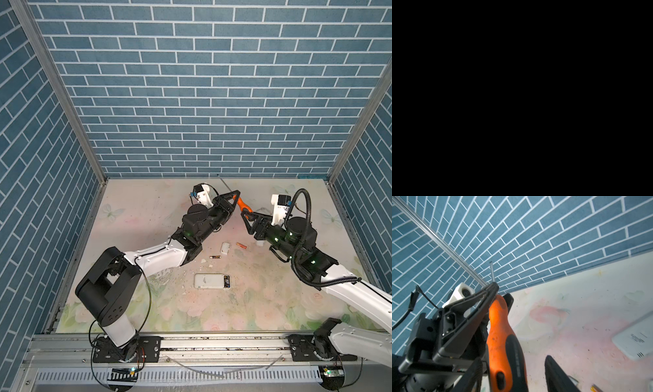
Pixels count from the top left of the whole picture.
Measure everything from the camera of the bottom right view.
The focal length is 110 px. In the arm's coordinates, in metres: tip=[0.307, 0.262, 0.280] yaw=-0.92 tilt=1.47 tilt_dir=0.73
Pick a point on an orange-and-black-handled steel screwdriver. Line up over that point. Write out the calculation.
Orange-and-black-handled steel screwdriver: pixel (499, 331)
Spot straight below the gripper: (510, 362)
Gap right in the picture: about 0.005 m (measured parallel to the ground, though from here the point appears left of the landing spot)
Gap up in the picture: about 0.014 m
Picture right, in the arm's axes = (cos(yaw), sin(yaw)) = (cos(-0.92), sin(-0.92)) = (0.606, -0.796)
Picture up, in the arm's axes = (-sin(yaw), cos(yaw)) = (0.796, 0.606)
Move = gap right * picture right + gap up * picture up = 0.005 * (0.606, -0.796) + 0.014 * (0.796, 0.606) = (0.014, 0.005) m
Target = tip + move = (0.307, 0.262) + (0.014, 0.005) = (0.321, 0.267) m
Distance to move = sqrt(0.014^2 + 0.005^2) = 0.015 m
Lined up to begin with (within 0.02 m)? 0.015 < 0.02, so yes
